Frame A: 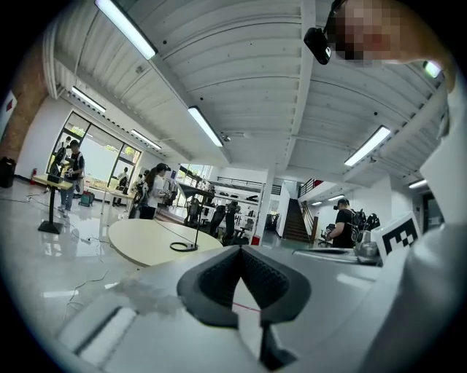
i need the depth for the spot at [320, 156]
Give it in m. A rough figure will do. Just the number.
2.0
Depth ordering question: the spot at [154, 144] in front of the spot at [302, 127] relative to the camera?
Nope
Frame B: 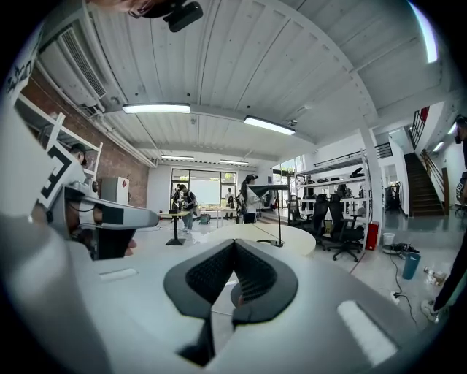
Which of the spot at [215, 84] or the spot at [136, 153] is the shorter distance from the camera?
spot at [215, 84]
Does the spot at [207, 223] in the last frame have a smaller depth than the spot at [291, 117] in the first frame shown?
Nope
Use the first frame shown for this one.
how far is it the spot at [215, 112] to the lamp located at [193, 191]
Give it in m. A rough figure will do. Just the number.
1.6
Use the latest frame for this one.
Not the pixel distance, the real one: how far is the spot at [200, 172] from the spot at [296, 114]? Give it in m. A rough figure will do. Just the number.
3.7
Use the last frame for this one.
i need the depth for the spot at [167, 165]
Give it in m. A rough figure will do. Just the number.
4.0
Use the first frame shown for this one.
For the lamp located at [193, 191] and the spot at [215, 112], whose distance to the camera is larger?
spot at [215, 112]
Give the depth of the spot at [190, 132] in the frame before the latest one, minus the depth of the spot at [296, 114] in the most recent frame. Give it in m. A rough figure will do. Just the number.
0.6
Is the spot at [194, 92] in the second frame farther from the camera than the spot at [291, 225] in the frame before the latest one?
Nope
